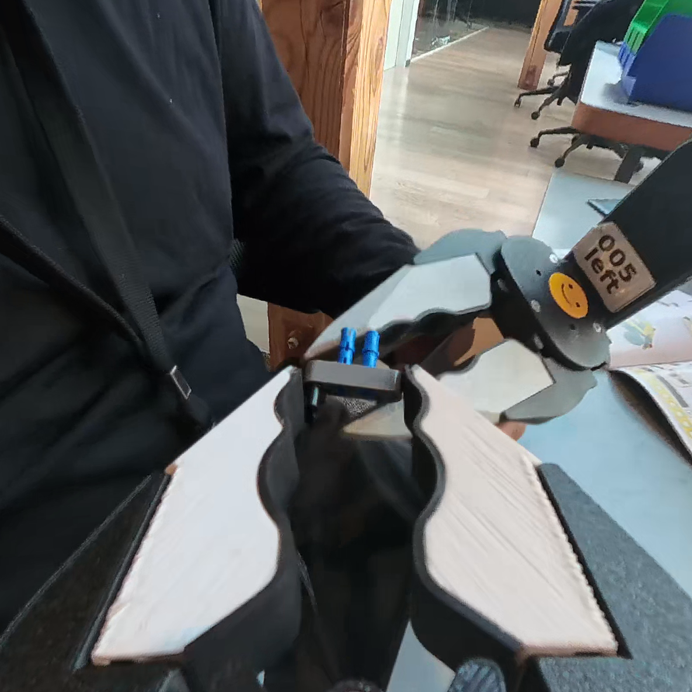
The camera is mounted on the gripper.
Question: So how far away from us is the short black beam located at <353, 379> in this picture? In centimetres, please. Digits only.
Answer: 14.4

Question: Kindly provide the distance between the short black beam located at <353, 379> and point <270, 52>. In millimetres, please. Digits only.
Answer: 307

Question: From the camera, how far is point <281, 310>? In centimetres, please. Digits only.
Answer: 112.2

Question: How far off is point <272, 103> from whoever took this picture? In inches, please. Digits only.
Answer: 14.6

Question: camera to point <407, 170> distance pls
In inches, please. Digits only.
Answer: 116.0

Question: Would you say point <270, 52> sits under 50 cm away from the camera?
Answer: Yes.

